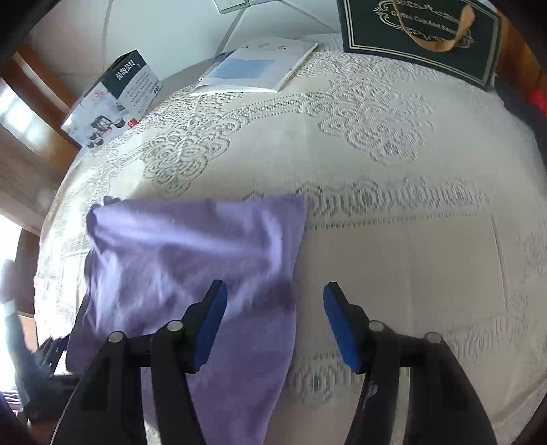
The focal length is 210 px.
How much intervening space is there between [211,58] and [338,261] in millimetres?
516

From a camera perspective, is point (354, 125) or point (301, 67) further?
point (301, 67)

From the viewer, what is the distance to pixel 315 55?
247mm

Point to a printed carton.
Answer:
[112, 99]

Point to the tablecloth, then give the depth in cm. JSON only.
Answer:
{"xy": [393, 257], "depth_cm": 13.3}

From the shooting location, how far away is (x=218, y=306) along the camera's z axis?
0.10 meters

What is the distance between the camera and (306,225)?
0.516 feet

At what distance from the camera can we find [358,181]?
158mm

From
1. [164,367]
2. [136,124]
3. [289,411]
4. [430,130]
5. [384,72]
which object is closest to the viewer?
[164,367]

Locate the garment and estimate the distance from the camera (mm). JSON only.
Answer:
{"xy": [191, 246], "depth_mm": 165}

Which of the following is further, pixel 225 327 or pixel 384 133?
pixel 384 133

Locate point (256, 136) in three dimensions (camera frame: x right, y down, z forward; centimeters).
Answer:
(-1.7, -10.1, 20.3)

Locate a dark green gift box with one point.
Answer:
(420,31)

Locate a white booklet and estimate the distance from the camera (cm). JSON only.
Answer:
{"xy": [256, 68], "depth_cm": 24.5}

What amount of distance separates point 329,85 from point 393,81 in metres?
0.09

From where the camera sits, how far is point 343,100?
19.4cm

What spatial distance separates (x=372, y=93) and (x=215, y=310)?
267 mm

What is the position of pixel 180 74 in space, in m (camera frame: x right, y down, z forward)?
(-0.216, -0.371, 0.355)

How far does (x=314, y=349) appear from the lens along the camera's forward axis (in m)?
0.13

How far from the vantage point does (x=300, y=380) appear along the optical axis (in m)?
0.12

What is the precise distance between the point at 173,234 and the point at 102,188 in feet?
0.83

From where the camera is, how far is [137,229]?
0.581 ft
